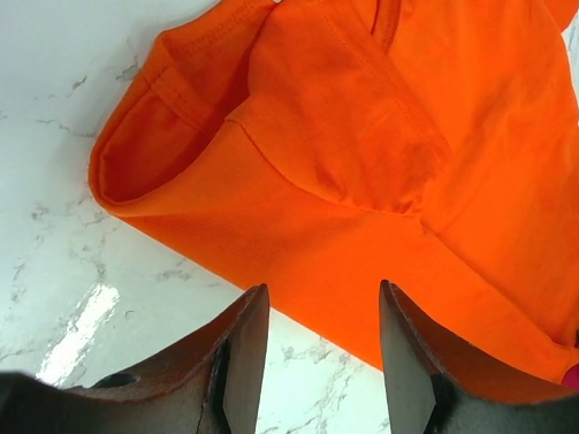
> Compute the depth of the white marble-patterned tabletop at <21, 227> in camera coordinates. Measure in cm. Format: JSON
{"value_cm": 18.5}
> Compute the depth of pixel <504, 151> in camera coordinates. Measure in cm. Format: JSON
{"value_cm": 37.4}
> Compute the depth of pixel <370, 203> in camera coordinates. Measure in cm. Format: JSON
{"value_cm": 28.3}
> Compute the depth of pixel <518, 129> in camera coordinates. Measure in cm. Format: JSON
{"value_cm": 37.7}
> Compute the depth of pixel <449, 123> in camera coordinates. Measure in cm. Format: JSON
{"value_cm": 33.0}
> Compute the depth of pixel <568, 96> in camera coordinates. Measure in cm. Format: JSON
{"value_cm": 40.1}
